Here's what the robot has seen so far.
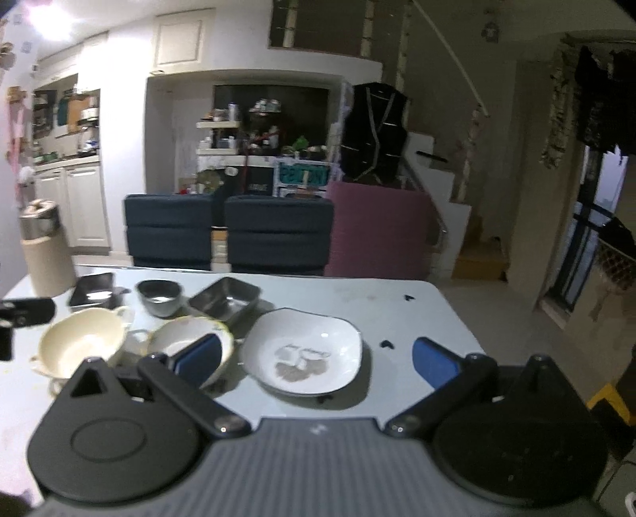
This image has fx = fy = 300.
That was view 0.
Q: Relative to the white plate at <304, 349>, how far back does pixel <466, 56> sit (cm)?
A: Approximately 121.2 cm.
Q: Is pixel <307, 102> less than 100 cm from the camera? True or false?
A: false
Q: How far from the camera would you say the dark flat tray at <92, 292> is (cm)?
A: Close to 55.2 cm.
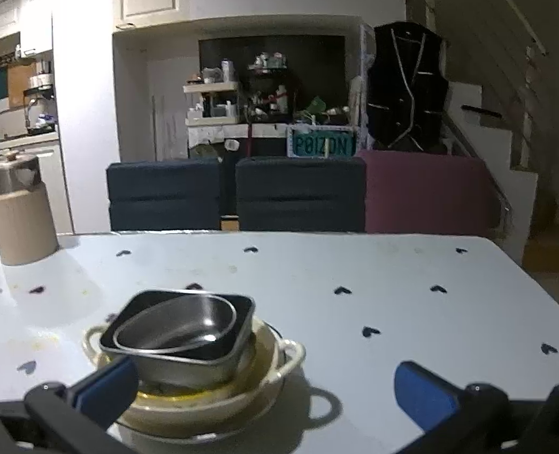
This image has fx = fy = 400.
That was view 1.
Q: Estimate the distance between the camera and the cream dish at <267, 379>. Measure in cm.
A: 32.3 cm or so.
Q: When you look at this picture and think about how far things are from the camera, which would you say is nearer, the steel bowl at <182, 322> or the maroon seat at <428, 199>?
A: The closer one is the steel bowl.
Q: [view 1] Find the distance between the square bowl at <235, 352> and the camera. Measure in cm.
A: Approximately 31.0 cm.
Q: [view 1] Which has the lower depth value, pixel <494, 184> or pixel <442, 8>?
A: The closer one is pixel <442, 8>.
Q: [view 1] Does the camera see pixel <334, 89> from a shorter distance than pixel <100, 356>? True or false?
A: false
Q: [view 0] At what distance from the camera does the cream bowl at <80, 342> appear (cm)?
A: That's 41.0 cm.
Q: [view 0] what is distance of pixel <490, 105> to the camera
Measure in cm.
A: Somewhere near 195.8 cm.
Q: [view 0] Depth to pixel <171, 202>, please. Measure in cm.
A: It's 95.6 cm away.
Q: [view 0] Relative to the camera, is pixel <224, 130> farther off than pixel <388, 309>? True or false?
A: true
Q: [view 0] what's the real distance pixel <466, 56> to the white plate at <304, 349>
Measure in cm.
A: Roughly 255.8 cm in a straight line.
